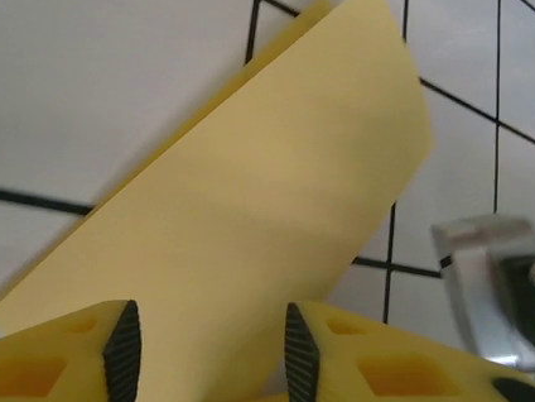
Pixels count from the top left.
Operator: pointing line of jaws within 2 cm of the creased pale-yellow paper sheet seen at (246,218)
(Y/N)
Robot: N
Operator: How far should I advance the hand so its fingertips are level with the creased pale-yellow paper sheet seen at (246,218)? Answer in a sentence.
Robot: It's 9.1 cm.
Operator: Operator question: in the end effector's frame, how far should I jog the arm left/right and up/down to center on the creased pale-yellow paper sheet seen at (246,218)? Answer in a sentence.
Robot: The gripper should go 1.4 cm to the right and 4.0 cm down.
